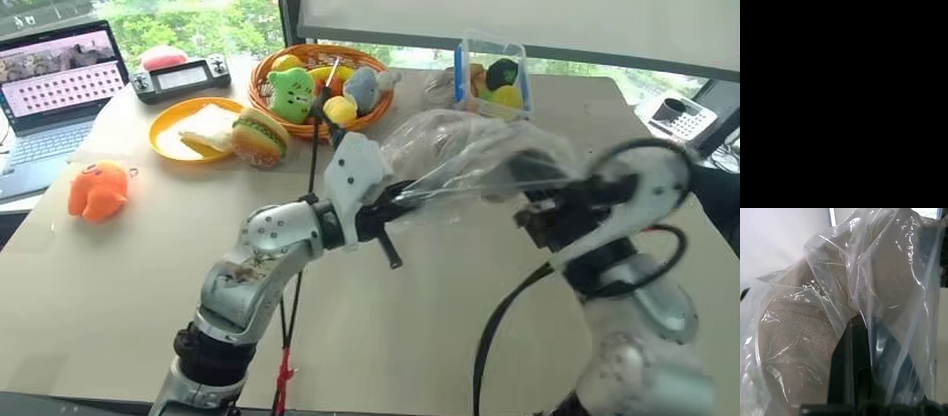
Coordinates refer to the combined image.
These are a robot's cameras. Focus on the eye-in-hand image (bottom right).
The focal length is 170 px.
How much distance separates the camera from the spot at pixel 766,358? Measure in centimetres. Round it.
Somewhere near 10cm.

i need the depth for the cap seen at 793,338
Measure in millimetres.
About 105mm from the camera.

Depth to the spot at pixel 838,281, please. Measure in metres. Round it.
That's 0.11m.

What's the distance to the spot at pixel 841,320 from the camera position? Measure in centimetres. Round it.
10cm from the camera.

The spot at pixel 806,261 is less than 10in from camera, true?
Yes

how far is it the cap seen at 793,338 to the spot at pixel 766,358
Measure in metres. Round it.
It's about 0.02m.

